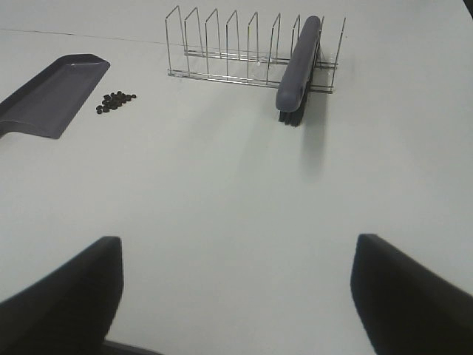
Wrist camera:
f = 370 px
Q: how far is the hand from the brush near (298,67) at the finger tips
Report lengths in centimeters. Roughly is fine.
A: The fingertips are 40 centimeters from the brush near (298,67).
